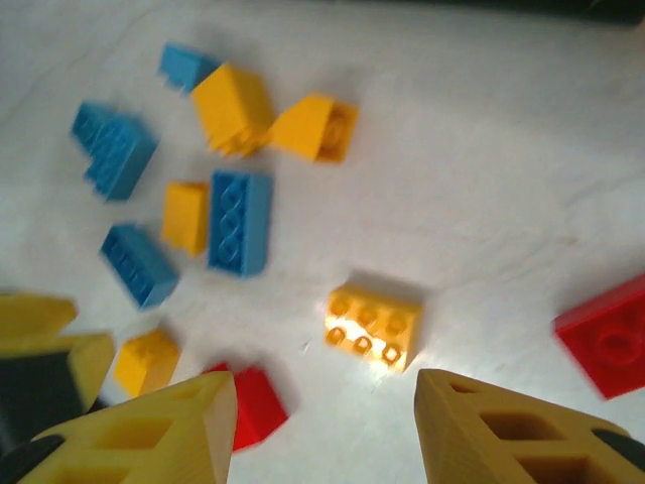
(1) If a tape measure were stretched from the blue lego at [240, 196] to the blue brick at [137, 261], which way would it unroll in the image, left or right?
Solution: Left.
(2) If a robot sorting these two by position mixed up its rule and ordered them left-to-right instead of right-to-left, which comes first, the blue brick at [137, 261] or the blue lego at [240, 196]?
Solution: The blue brick.
